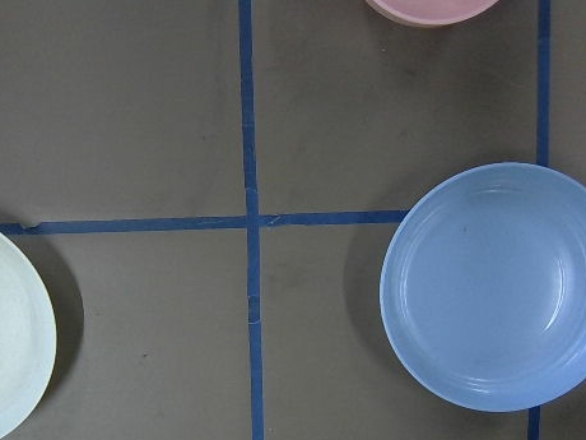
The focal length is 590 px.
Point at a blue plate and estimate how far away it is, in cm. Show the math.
Pixel: (505, 283)
Endpoints: (504, 163), (504, 410)
Size in the image = 410 - 163 = 247 px
Actual size ≈ 19.9 cm
Distance from the camera = focal length × actual size / size in the image = 590 × 19.9 / 247 = 47.5 cm
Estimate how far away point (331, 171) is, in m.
0.487
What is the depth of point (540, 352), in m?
0.498
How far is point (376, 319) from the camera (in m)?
0.501
